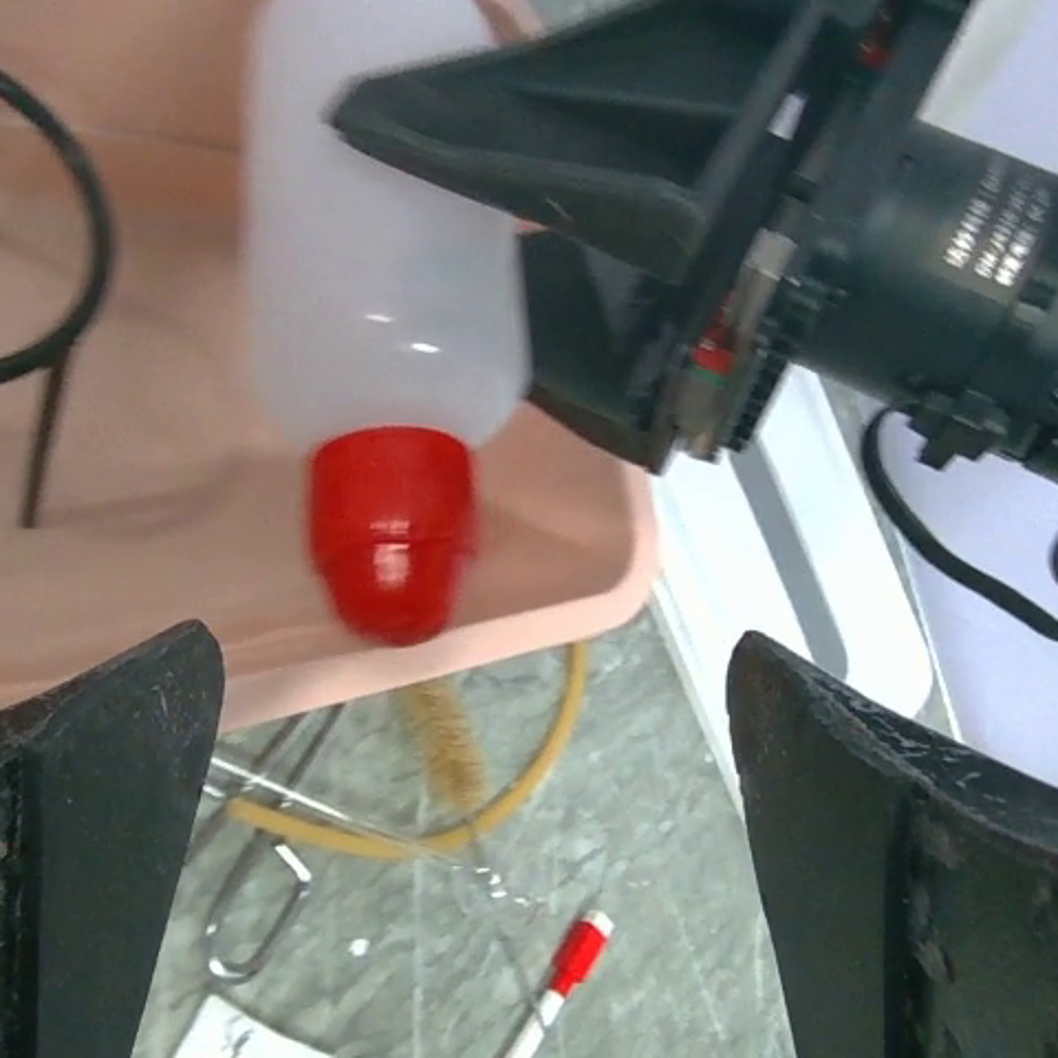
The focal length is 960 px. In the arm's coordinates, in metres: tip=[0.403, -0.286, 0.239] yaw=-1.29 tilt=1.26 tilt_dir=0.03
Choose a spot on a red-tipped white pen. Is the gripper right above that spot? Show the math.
Red-tipped white pen: at (578, 948)
Going straight down, the gripper lands at: (252, 693)
Error right in the picture ≈ 0.225 m
Error up in the picture ≈ -0.082 m
Picture right, in the arm's axes = (cos(yaw), sin(yaw)) = (cos(-1.29), sin(-1.29)) = (0.277, -0.961)
Picture up, in the arm's axes = (-sin(yaw), cos(yaw)) = (0.961, 0.277)
Move = error right · picture right + error up · picture up = 0.225 · (0.277, -0.961) + (-0.082) · (0.961, 0.277) = (-0.016, -0.239) m
Goal = tip + move = (0.403, -0.286) + (-0.016, -0.239) = (0.387, -0.525) m
Length of the move = √((-0.016)² + (-0.239)²) = 0.240 m
Lined up (within 0.02 m)? 0.240 ≥ 0.02, so no
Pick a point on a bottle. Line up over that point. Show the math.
Bottle: at (384, 287)
Going straight down, the gripper lands at: (252, 693)
Error right in the picture ≈ -0.006 m, ignoring height (the point only appears right of the landing spot because of the viewpoint)
Error up in the picture ≈ 0.073 m
Picture right, in the arm's axes = (cos(yaw), sin(yaw)) = (cos(-1.29), sin(-1.29)) = (0.277, -0.961)
Picture up, in the arm's axes = (-sin(yaw), cos(yaw)) = (0.961, 0.277)
Move = error right · picture right + error up · picture up = -0.006 · (0.277, -0.961) + 0.073 · (0.961, 0.277) = (0.068, 0.026) m
Goal = tip + move = (0.403, -0.286) + (0.068, 0.026) = (0.471, -0.260) m
Length of the move = √(0.068² + 0.026²) = 0.073 m
Lined up already (within 0.02 m)? 0.073 ≥ 0.02, so no
